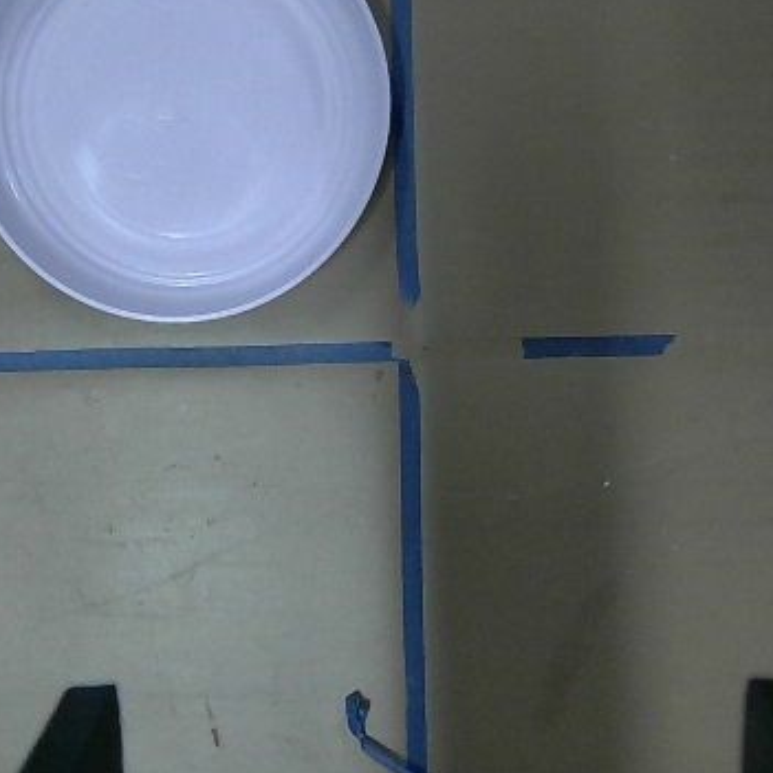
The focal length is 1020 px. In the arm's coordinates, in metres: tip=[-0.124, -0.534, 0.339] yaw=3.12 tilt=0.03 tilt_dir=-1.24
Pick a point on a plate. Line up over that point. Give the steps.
Plate: at (172, 98)
Spot straight below the gripper: (391, 390)
Offset right in the image ≈ -0.104 m
Offset up in the image ≈ 0.143 m
Image right, in the arm's axes = (cos(yaw), sin(yaw)) = (cos(3.12), sin(3.12)) = (-1.000, 0.022)
Image up, in the arm's axes = (-sin(yaw), cos(yaw)) = (-0.022, -1.000)
Move = offset right × image right + offset up × image up = -0.104 × (-1.000, 0.022) + 0.143 × (-0.022, -1.000) = (0.101, -0.145) m
New position = tip + move = (-0.124, -0.534) + (0.101, -0.145) = (-0.023, -0.679) m
Length of the move = √(0.101² + (-0.145)²) = 0.177 m
Lined up already (within 0.02 m)? 0.177 ≥ 0.02, so no
